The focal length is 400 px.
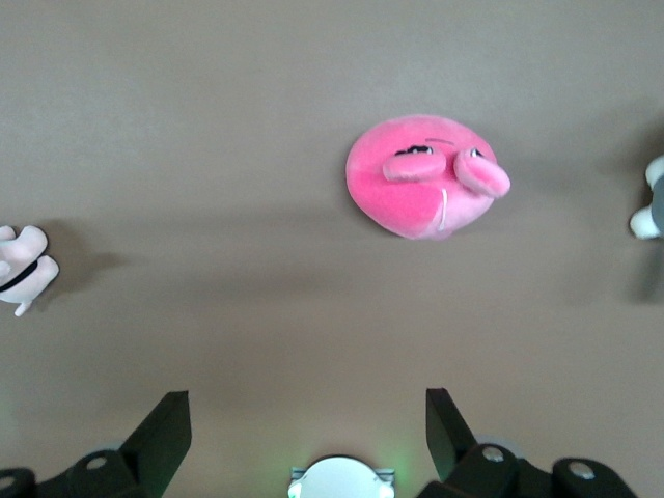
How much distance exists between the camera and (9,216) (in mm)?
640

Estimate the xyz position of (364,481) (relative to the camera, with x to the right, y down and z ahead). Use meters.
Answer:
(0.052, 0.398, 0.686)

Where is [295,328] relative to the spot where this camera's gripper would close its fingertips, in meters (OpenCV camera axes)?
(-0.053, 0.066, 0.485)

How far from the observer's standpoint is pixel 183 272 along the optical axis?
2.100 ft

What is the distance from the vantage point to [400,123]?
0.478 m

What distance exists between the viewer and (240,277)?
0.635 m

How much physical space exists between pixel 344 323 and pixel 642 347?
45.8 centimetres

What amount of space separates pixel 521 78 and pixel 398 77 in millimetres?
162

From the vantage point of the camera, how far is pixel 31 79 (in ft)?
1.915

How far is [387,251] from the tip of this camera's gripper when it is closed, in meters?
0.454

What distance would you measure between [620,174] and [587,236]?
0.304 feet

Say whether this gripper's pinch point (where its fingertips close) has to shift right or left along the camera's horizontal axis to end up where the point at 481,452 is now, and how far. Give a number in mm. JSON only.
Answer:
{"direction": "right", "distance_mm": 50}

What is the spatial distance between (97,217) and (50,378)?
0.322 metres

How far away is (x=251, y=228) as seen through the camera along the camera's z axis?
2.011 ft

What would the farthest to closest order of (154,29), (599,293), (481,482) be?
(599,293), (154,29), (481,482)

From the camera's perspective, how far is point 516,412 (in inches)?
25.77

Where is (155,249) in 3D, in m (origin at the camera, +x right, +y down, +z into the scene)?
(-0.285, -0.002, 0.634)

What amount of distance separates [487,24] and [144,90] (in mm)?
480

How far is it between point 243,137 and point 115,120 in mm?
194

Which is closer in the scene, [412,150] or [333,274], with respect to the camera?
[412,150]

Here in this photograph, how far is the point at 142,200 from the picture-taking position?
616mm

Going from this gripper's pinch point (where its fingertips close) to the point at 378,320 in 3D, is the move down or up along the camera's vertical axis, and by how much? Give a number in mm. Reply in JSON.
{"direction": "down", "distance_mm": 50}

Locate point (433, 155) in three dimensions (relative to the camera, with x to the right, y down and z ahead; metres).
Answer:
(0.098, -0.095, 0.400)

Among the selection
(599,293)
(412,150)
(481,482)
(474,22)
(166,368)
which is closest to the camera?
(481,482)

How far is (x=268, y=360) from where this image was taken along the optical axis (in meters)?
0.668

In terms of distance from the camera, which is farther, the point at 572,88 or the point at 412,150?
the point at 572,88
